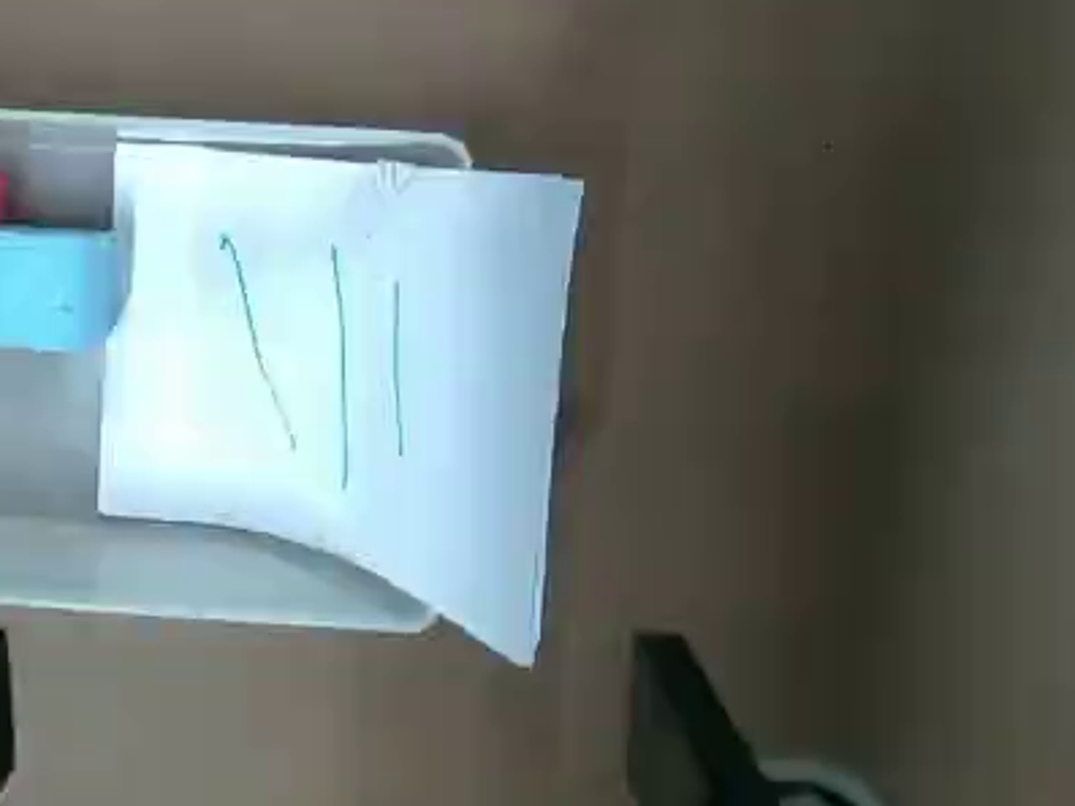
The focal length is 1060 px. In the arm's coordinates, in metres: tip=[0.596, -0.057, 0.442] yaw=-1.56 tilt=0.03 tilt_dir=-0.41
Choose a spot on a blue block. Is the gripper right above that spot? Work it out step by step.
Blue block: pixel (42, 286)
Spot straight below the gripper: (369, 334)
Gap right in the image ≈ -0.167 m
Gap up in the image ≈ 0.024 m
Image right, in the arm's axes = (cos(yaw), sin(yaw)) = (cos(-1.56), sin(-1.56)) = (0.011, -1.000)
Image up, in the arm's axes = (-sin(yaw), cos(yaw)) = (1.000, 0.011)
Move = gap right × image right + gap up × image up = -0.167 × (0.011, -1.000) + 0.024 × (1.000, 0.011) = (0.022, 0.167) m
New position = tip + move = (0.596, -0.057) + (0.022, 0.167) = (0.618, 0.110) m
Distance to move = √(0.022² + 0.167²) = 0.168 m
Lined up (within 0.02 m)? 0.168 ≥ 0.02, so no
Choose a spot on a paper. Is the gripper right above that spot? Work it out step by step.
Paper: pixel (337, 340)
Spot straight below the gripper: (369, 334)
Gap right in the image ≈ -0.018 m
Gap up in the image ≈ -0.012 m
Image right, in the arm's axes = (cos(yaw), sin(yaw)) = (cos(-1.56), sin(-1.56)) = (0.011, -1.000)
Image up, in the arm's axes = (-sin(yaw), cos(yaw)) = (1.000, 0.011)
Move = gap right × image right + gap up × image up = -0.018 × (0.011, -1.000) + (-0.012) × (1.000, 0.011) = (-0.012, 0.018) m
New position = tip + move = (0.596, -0.057) + (-0.012, 0.018) = (0.584, -0.039) m
Distance to move = √((-0.012)² + 0.018²) = 0.022 m
Lined up (within 0.02 m)? 0.022 ≥ 0.02, so no
